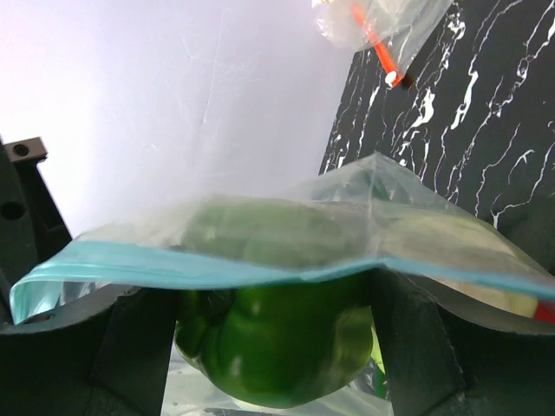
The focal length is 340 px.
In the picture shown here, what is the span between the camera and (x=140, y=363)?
0.092 m

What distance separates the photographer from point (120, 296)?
0.089 meters

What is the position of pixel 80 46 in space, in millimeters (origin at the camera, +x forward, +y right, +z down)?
(505, -302, -249)

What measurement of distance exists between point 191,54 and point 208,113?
0.095 m

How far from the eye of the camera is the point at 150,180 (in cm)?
60.2

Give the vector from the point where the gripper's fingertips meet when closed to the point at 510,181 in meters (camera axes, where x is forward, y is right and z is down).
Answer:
(0.101, 0.172, -0.042)

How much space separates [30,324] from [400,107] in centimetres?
41.2

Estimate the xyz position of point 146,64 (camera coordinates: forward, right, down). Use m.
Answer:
(0.533, -0.213, -0.233)

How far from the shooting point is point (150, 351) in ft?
0.325

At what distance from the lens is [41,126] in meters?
0.533

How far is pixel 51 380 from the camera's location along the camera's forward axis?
5.8 cm

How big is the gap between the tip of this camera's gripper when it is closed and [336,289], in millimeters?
43

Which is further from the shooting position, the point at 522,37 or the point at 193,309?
the point at 522,37

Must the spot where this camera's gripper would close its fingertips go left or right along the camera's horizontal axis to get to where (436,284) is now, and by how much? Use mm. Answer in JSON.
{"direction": "right", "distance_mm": 48}

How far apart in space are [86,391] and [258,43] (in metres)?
0.580

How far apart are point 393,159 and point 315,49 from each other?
0.287 m

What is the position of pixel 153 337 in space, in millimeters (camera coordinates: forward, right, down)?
(101, -38, 38)

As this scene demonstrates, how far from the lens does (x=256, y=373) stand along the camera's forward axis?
0.100 meters

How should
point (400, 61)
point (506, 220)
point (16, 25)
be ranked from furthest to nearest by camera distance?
point (16, 25), point (400, 61), point (506, 220)

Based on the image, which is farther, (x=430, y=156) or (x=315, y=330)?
(x=430, y=156)

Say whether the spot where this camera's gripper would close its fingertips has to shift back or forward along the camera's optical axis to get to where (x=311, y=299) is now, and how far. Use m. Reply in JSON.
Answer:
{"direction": "back", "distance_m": 0.044}

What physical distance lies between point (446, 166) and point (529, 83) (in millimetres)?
90

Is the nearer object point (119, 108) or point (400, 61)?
point (400, 61)

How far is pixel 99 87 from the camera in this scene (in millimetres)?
531

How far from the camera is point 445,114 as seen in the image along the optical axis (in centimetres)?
32.7

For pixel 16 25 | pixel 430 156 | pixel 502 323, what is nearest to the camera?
pixel 502 323

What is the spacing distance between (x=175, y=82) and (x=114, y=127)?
125mm
